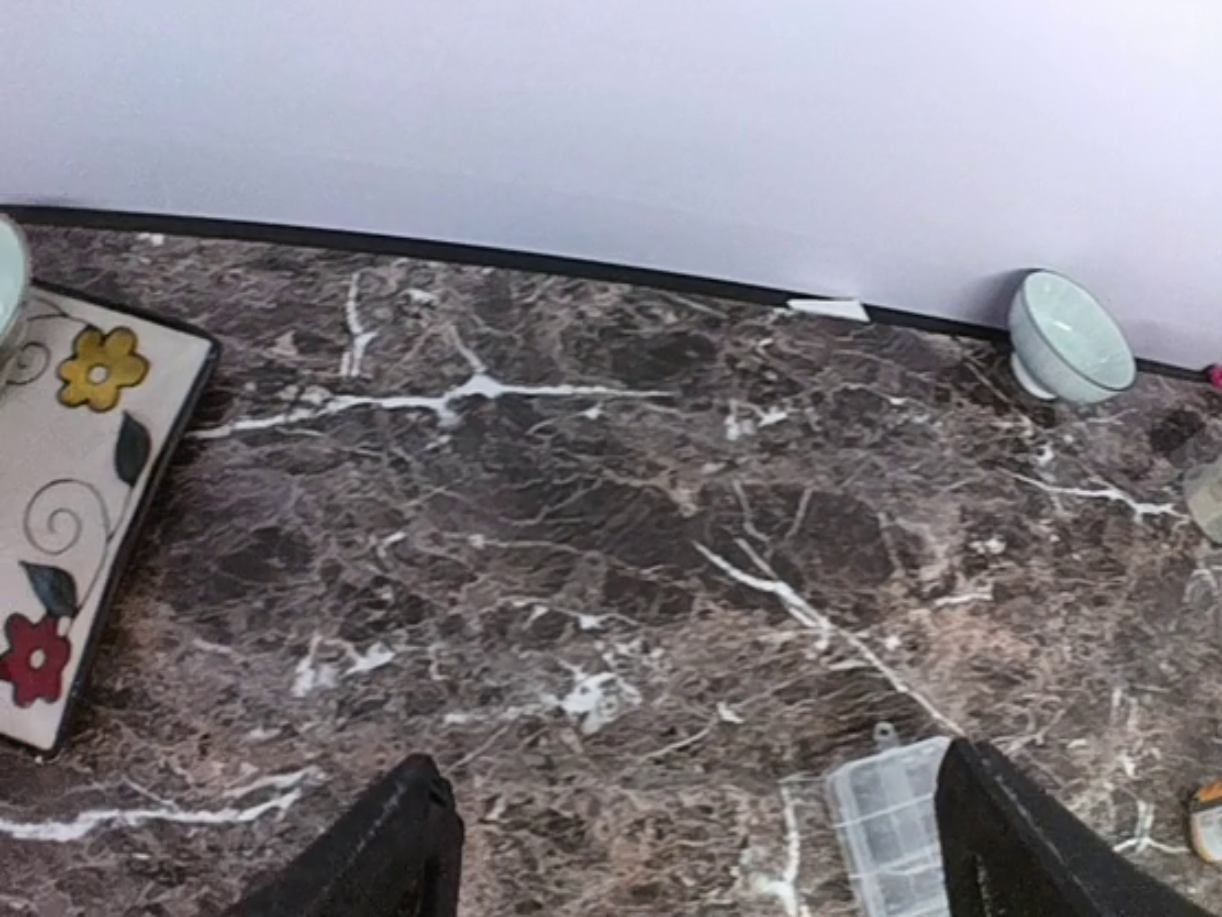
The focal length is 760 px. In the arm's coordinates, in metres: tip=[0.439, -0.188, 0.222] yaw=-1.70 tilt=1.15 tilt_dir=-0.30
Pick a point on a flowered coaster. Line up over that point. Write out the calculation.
Flowered coaster: at (104, 383)
Going straight down, the gripper lands at: (511, 868)
Gap right in the image ≈ -0.222 m
Gap up in the image ≈ 0.167 m
Image right, in the arm's axes = (cos(yaw), sin(yaw)) = (cos(-1.70), sin(-1.70)) = (-0.129, -0.992)
Image up, in the arm's axes = (-sin(yaw), cos(yaw)) = (0.992, -0.129)
Move = gap right × image right + gap up × image up = -0.222 × (-0.129, -0.992) + 0.167 × (0.992, -0.129) = (0.194, 0.199) m
Goal = tip + move = (0.439, -0.188) + (0.194, 0.199) = (0.633, 0.011) m
Distance to move = √(0.194² + 0.199²) = 0.278 m
Already lined up (within 0.02 m)? 0.278 ≥ 0.02, so no
